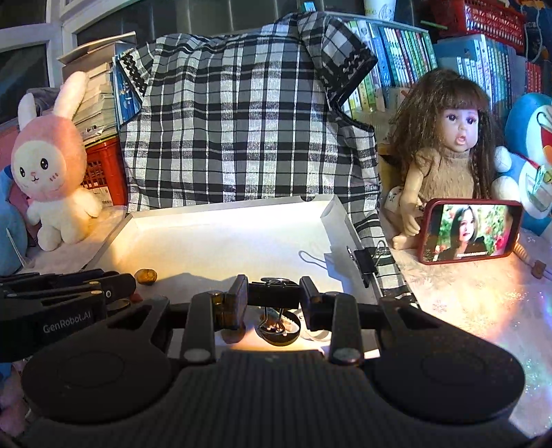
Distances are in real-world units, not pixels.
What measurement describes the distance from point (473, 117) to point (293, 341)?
32.6cm

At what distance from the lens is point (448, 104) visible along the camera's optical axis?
22.9 centimetres

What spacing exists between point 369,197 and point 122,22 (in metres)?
0.854

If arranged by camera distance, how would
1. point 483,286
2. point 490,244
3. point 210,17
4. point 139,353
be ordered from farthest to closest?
point 210,17 → point 490,244 → point 483,286 → point 139,353

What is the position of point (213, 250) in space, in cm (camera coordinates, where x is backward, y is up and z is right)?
(-30.6, -3.9, -7.2)

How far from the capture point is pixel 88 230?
0.374 meters

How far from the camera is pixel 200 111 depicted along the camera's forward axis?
0.342 metres

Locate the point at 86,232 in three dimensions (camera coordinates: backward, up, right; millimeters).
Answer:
(-366, -24, -326)

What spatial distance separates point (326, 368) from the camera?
2.00 inches

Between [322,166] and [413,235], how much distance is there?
0.515 ft

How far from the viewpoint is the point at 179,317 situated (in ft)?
0.279

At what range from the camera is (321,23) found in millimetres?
258

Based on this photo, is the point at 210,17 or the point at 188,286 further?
the point at 210,17

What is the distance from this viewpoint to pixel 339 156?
1.132 ft

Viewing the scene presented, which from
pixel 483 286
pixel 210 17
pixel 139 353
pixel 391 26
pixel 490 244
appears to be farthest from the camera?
pixel 210 17

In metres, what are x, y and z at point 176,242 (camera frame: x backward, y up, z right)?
(-0.324, -0.031, -0.127)

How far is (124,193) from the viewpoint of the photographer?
440mm

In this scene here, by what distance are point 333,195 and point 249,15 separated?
545mm

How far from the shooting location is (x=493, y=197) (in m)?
0.265

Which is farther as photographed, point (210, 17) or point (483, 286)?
point (210, 17)

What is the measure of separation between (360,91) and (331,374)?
17.45 inches

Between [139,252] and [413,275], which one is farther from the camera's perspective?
[139,252]

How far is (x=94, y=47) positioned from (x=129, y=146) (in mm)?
262
